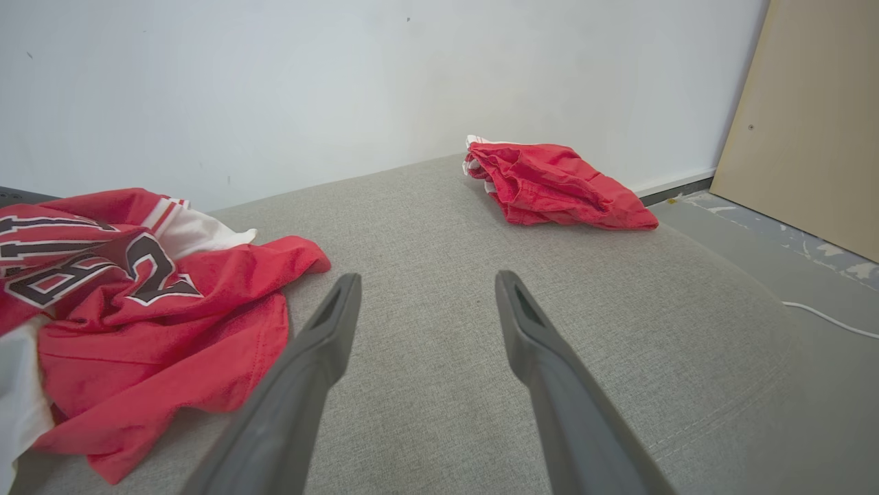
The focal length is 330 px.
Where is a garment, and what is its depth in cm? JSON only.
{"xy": [544, 186], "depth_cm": 30.9}
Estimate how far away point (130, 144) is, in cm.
52.8
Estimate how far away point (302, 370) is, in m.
0.07
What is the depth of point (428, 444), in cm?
18.6
